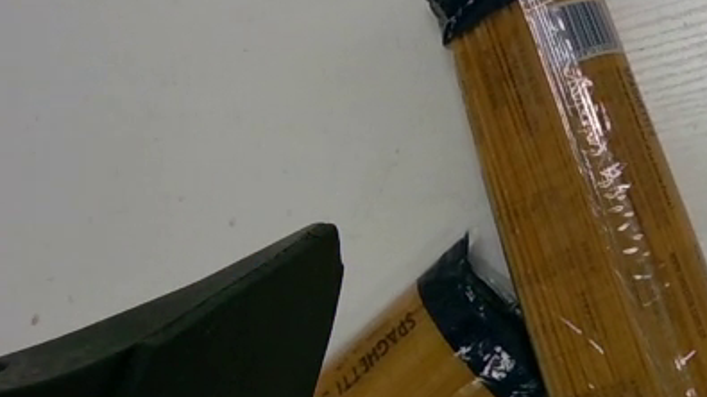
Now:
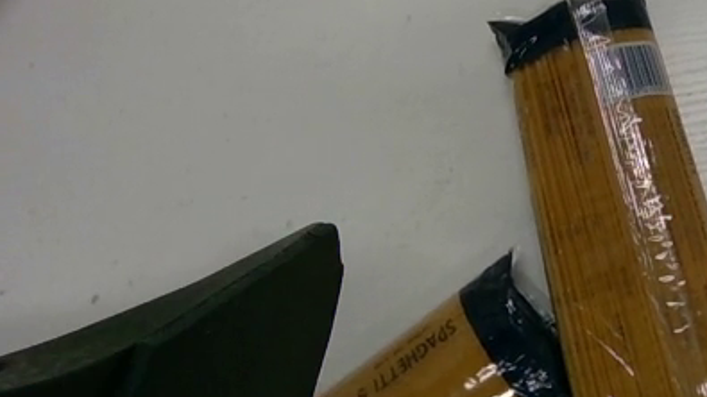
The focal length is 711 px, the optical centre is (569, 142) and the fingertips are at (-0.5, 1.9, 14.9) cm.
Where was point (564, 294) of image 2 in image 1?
[525, 275]
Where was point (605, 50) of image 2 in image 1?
[547, 11]
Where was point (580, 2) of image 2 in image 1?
out of view
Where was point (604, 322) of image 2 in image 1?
[569, 301]
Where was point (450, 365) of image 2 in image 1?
[413, 360]
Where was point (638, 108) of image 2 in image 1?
[586, 70]
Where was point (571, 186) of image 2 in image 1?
[523, 160]
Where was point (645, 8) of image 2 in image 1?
out of view
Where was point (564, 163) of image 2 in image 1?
[514, 136]
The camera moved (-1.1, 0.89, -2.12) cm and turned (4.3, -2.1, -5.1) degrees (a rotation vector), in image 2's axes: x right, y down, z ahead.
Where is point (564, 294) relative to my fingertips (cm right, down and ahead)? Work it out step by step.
Match in image 1: (525, 275)
Lens distortion: small
With the camera's turn undone = (525, 275) rotated by (-4.3, 2.1, 5.1) degrees = (536, 327)
Disparity in y = 327 − 294 = 33 px
Pixels from centre = 327 − 142 = 185 px
Depth = (focal length × move down − pixels from centre × move ahead) / disparity = (711 × 0.89 − 185 × (-2.12)) / 33 = (632.79 − (-392.2)) / 33 = 1024.99 / 33 = 31.1 cm
Right of the camera = (x − centre x) × depth / focal length = (564 − 569) × 31.1 / 711 = -0.2 cm
Down from the camera = (y − centre y) × depth / focal length = (294 − 142) × 31.1 / 711 = 6.6 cm
Offset = (right, down, depth) − fingertips = (-0.2, 6.6, 31.1) − (-0.5, 1.9, 14.9) = (0.3, 4.7, 16.2) cm
Between the fingers? no
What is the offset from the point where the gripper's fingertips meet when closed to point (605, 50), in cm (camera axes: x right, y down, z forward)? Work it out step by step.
Match in image 1: (547, 11)
Lens distortion: small
With the camera's turn undone = (547, 11) rotated by (-4.3, 2.1, 5.1) degrees = (582, 65)
Disparity in x = 582 − 605 = -23 px
Pixels from centre = 582 − 569 = 13 px
Depth = (focal length × move right − pixels from centre × move ahead) / disparity = (711 × (-1.1) − 13 × (-2.12)) / (-23) = (-782.1 − (-27.56)) / (-23) = -754.54 / (-23) = 32.8 cm
Right of the camera = (x − centre x) × depth / focal length = (605 − 569) × 32.8 / 711 = 1.7 cm
Down from the camera = (y − centre y) × depth / focal length = (50 − 142) × 32.8 / 711 = -4.2 cm
Offset = (right, down, depth) − fingertips = (1.7, -4.2, 32.8) − (-0.5, 1.9, 14.9) = (2.2, -6.1, 17.9) cm
Between the fingers? no
